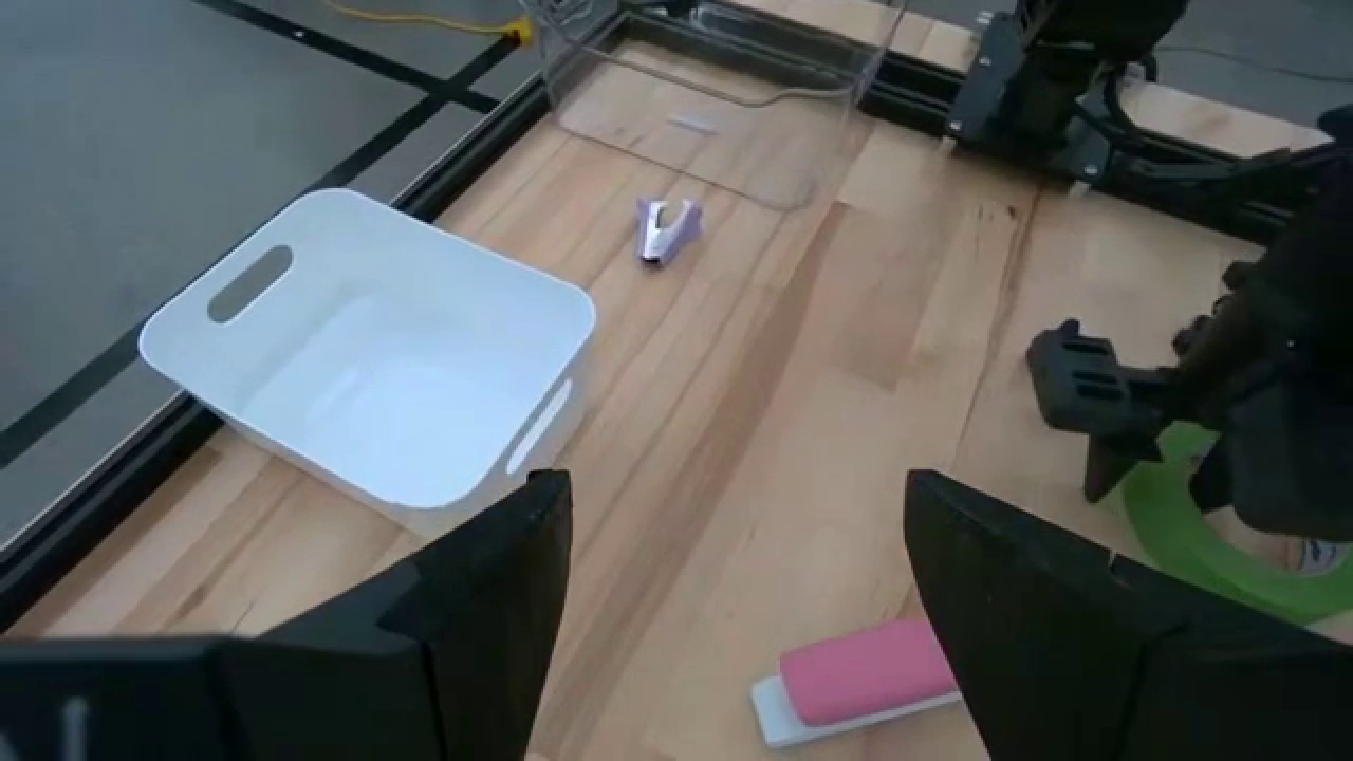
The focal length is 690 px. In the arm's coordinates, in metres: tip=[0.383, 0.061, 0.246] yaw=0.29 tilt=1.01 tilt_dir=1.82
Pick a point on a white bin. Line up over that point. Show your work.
White bin: at (381, 370)
Where the gripper would land: below the picture
Gap right in the picture ≈ -0.179 m
Gap up in the picture ≈ 0.210 m
Picture right, in the arm's axes = (cos(yaw), sin(yaw)) = (cos(0.29), sin(0.29)) = (0.958, 0.286)
Picture up, in the arm's axes = (-sin(yaw), cos(yaw)) = (-0.286, 0.958)
Move = gap right × picture right + gap up × picture up = -0.179 × (0.958, 0.286) + 0.210 × (-0.286, 0.958) = (-0.232, 0.150) m
New position = tip + move = (0.383, 0.061) + (-0.232, 0.150) = (0.151, 0.211) m
Length of the move = √((-0.232)² + 0.150²) = 0.276 m
Already lined up (within 0.02 m)? 0.276 ≥ 0.02, so no
